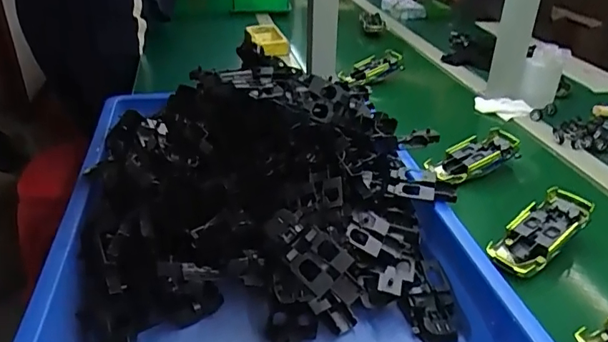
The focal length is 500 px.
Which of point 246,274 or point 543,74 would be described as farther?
point 543,74

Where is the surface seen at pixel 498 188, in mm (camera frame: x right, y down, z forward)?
(369, 33, 951)

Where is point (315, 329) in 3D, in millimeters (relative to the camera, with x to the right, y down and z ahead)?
(10, 140, 445)

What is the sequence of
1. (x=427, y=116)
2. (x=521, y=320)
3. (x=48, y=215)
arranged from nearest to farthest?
(x=521, y=320) < (x=48, y=215) < (x=427, y=116)

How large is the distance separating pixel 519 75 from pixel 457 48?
0.37 meters

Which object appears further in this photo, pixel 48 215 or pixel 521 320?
pixel 48 215

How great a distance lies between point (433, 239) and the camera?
0.51m

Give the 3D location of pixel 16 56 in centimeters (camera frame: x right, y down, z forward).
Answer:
(-118.9, -47.2, 208.3)

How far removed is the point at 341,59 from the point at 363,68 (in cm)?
57.8

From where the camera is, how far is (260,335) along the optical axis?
441mm

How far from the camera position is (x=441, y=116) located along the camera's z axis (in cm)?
160.9

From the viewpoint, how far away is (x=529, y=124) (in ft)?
2.91

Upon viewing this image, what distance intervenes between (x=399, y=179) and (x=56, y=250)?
1.068 feet

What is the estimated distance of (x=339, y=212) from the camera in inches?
18.03

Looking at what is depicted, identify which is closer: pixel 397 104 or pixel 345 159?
pixel 345 159

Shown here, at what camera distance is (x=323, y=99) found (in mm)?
571

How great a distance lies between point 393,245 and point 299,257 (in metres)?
0.10

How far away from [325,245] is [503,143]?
0.42 metres

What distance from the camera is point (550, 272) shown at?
58.0cm

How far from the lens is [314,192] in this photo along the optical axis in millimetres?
486

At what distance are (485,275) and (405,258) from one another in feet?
0.27

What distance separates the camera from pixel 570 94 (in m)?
0.99

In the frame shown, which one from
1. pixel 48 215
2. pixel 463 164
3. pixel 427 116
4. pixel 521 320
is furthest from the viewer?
pixel 427 116
